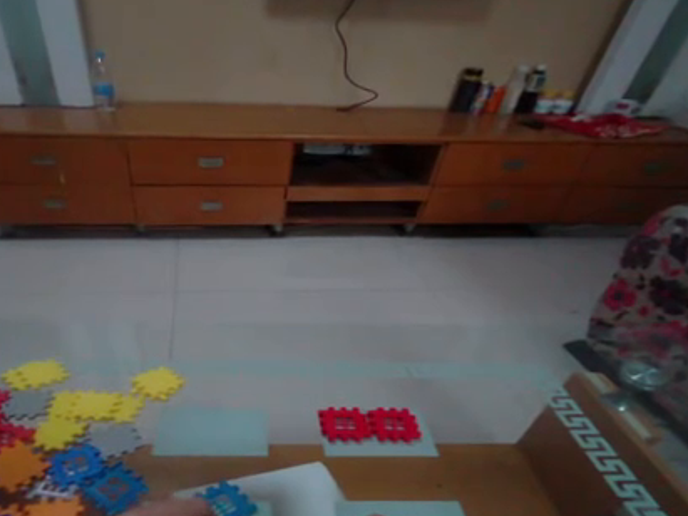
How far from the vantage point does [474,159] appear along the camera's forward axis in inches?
74.54

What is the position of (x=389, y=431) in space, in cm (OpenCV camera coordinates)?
(5.2, 25.2, 55.6)

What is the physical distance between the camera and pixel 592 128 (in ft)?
6.712

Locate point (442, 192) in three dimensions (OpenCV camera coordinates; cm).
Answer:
(31.8, -27.6, 189.3)

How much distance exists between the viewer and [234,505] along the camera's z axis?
1.424 ft

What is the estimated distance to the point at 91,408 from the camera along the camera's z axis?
20.45 inches

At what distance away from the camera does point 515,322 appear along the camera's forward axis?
1.617 meters

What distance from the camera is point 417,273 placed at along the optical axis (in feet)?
6.028

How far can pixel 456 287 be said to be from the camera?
1.784 meters

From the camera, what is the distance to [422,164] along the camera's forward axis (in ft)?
7.362

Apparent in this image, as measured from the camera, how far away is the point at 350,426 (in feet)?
1.814

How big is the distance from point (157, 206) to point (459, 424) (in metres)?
1.309

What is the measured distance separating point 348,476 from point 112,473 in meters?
0.533

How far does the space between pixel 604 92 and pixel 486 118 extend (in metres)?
0.407

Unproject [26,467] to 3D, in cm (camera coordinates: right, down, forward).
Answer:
(-30.0, 26.0, 41.8)

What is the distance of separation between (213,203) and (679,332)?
136.3 cm
